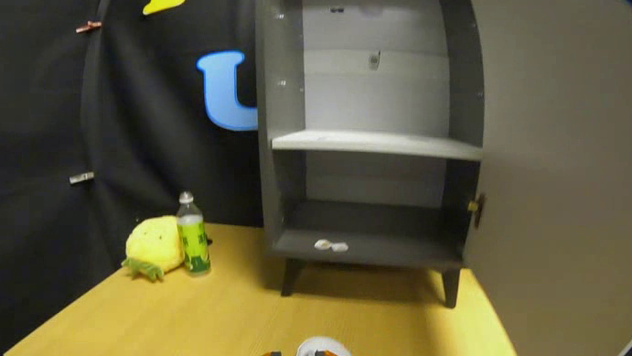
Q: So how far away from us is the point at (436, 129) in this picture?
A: Seen from the camera, the point at (436, 129) lies at a depth of 27.0 inches.
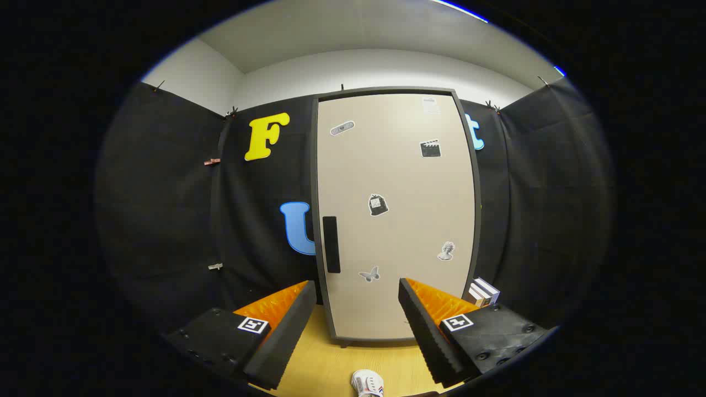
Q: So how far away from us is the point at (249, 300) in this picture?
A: Seen from the camera, the point at (249, 300) lies at a depth of 33.3 inches.
